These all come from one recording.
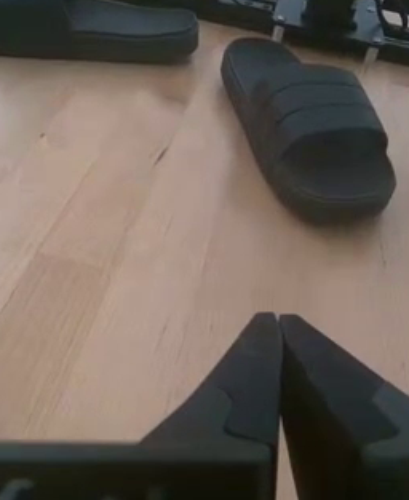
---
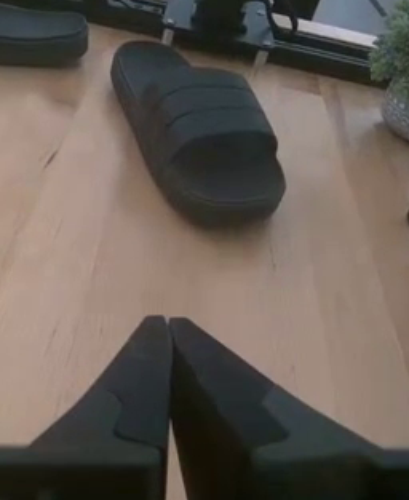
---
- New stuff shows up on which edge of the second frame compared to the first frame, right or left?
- right
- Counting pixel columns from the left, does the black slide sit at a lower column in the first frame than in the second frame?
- no
